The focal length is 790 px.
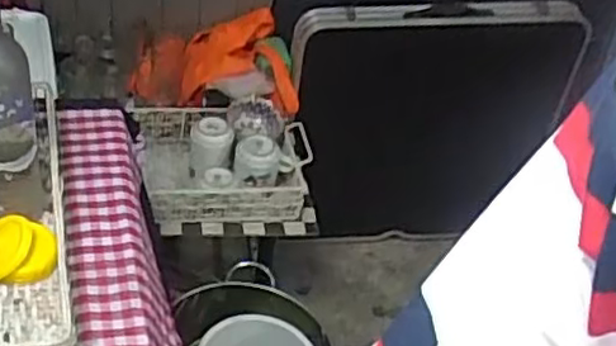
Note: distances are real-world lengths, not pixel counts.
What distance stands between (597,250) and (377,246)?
1857 mm

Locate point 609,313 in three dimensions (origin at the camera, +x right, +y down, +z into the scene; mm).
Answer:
(94, 46, 271)

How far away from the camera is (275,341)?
1488 millimetres

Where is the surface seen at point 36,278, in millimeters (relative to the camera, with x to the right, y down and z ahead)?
(-301, 116, 836)

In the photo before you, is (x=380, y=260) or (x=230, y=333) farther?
(x=380, y=260)

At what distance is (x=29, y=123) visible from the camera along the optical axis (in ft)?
2.673

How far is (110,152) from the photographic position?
1.018 m

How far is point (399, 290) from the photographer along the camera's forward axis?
6.807 feet

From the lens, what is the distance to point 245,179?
149.9 centimetres

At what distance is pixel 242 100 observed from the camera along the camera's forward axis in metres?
1.634

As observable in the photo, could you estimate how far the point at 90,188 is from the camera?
966 millimetres

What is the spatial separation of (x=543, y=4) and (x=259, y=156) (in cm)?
77.7

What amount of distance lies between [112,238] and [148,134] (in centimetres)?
71.2

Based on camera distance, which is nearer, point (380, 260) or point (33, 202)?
point (33, 202)

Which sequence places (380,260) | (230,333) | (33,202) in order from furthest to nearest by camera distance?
(380,260)
(230,333)
(33,202)

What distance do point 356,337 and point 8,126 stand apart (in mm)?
1252

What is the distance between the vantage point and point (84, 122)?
104.1 cm

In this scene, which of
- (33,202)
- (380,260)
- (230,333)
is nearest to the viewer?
(33,202)

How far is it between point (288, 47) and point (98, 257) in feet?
3.291

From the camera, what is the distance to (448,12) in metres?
1.818

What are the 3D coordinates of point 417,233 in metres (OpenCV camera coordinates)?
(0.280, 0.165, 2.178)

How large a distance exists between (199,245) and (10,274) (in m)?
0.962
